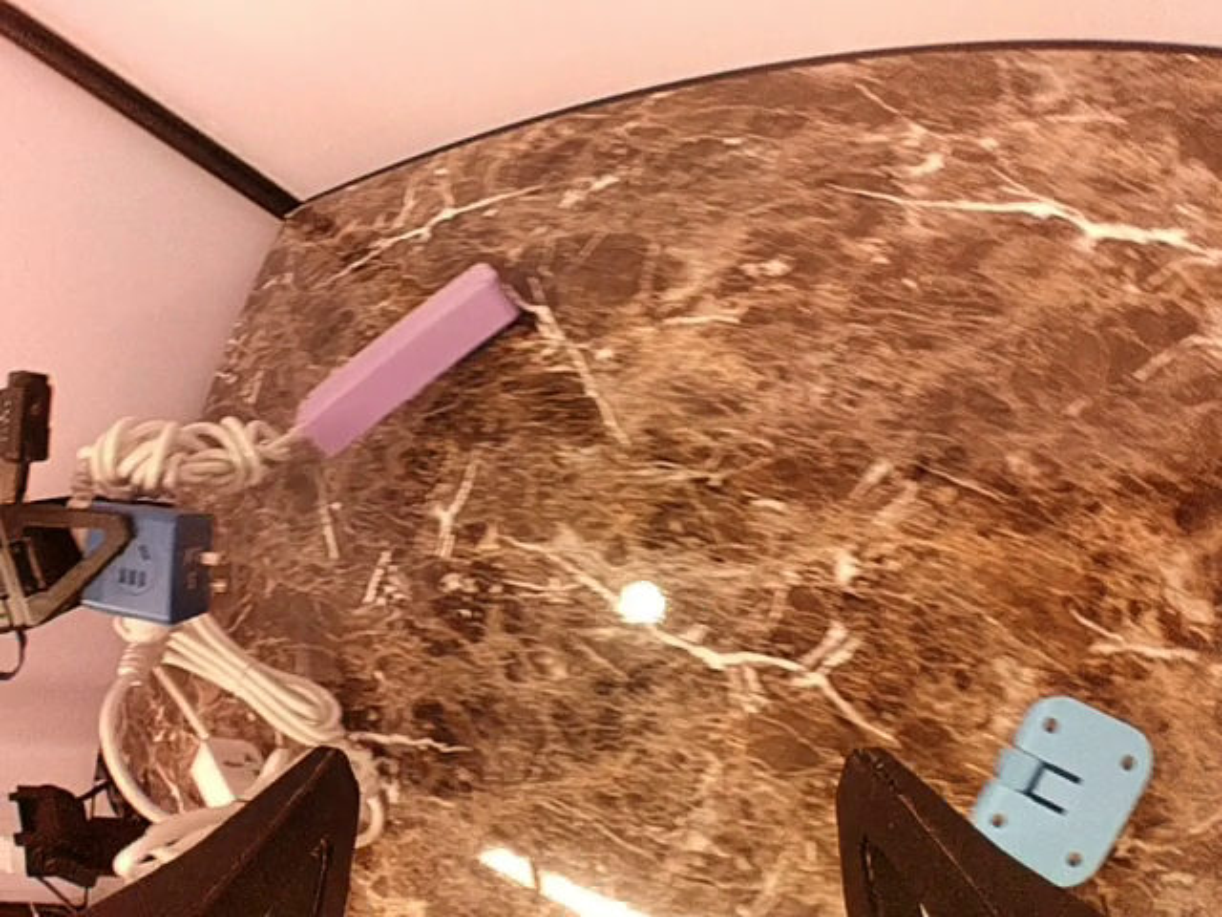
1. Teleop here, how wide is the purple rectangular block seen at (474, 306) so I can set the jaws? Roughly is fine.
2 inches
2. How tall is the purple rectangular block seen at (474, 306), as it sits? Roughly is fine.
2 inches
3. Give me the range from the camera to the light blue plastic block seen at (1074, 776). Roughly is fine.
7 inches
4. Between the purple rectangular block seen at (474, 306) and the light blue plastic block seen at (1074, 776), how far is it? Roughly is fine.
16 inches
